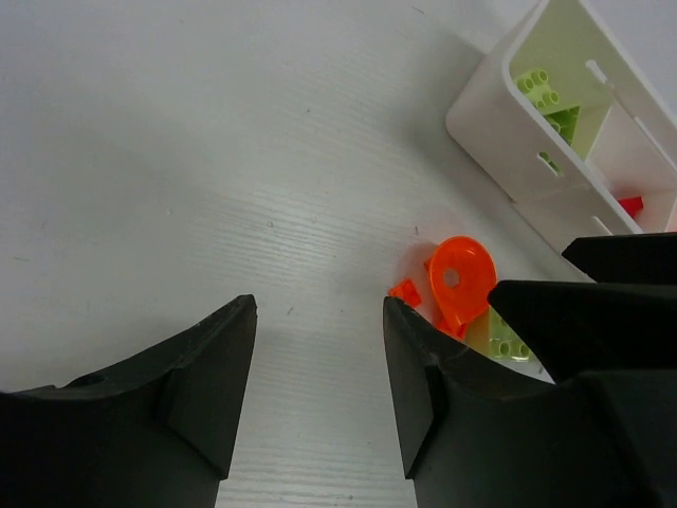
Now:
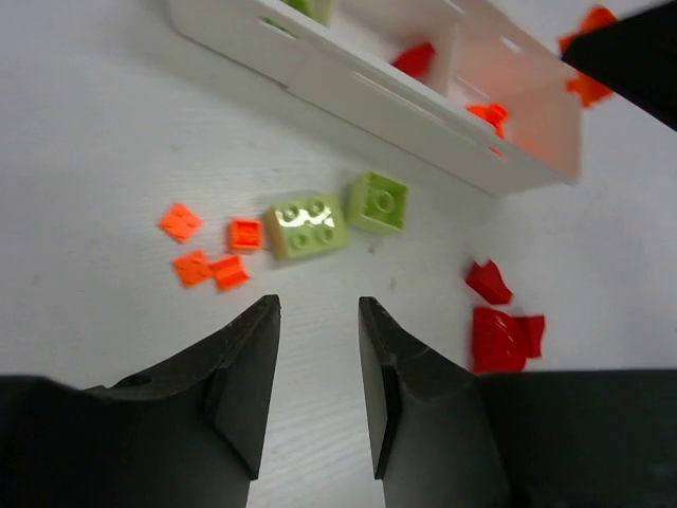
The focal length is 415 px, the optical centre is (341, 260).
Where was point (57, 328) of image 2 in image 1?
[290, 356]
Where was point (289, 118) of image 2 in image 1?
[506, 228]
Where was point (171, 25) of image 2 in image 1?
[441, 125]
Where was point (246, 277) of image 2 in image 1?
hidden
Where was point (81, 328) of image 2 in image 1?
[307, 363]
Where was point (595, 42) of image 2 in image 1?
moved
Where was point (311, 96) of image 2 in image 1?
[531, 216]
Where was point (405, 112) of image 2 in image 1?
hidden
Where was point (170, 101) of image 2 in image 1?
[424, 187]
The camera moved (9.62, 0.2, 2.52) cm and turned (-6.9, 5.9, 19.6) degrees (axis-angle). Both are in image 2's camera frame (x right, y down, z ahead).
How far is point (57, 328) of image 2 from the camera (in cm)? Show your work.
Match in image 1: (290, 356)
Lens distortion: small
With the camera's turn undone = (290, 356) rotated by (6.9, -5.9, -19.6) degrees = (275, 325)
Disparity in x = 275 − 57 = 218 px
Pixels from centre = 275 − 341 = -66 px
Depth = (focal length × move right − pixels from centre × move ahead) ÷ disparity = (415 × 9.62 − (-66) × 2.52) ÷ 218 = (3992.3 − (-166.32)) ÷ 218 = 4158.62 ÷ 218 = 19.1 cm
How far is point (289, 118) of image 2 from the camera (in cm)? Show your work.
Match in image 1: (506, 228)
Lens distortion: small
With the camera's turn undone = (506, 228) rotated by (6.9, -5.9, -19.6) degrees = (434, 134)
Disparity in x = 434 − 289 = 145 px
Pixels from centre = 434 − 341 = 93 px
Depth = (focal length × move right − pixels from centre × move ahead) ÷ disparity = (415 × 9.62 − 93 × 2.52) ÷ 145 = (3992.3 − 234.36) ÷ 145 = 3757.94 ÷ 145 = 25.9 cm
